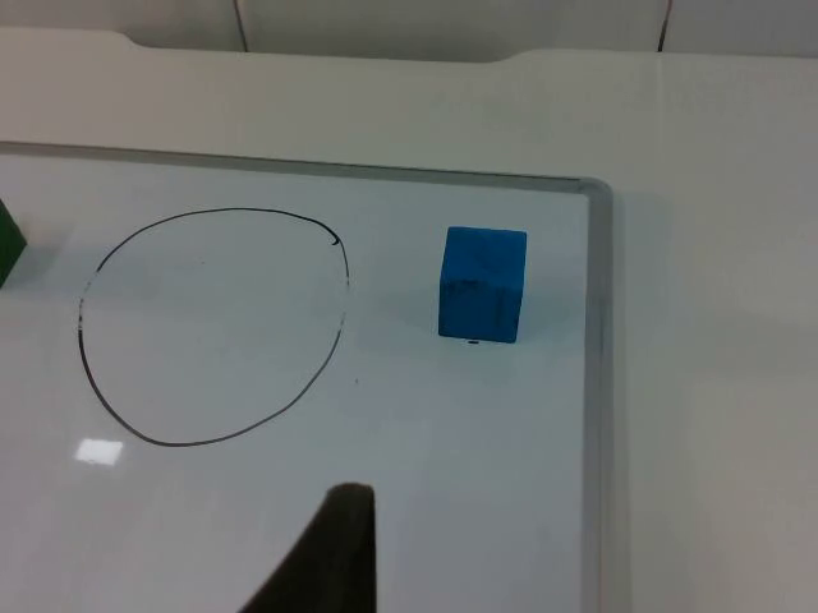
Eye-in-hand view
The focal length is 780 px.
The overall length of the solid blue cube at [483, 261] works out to 6.8 cm.
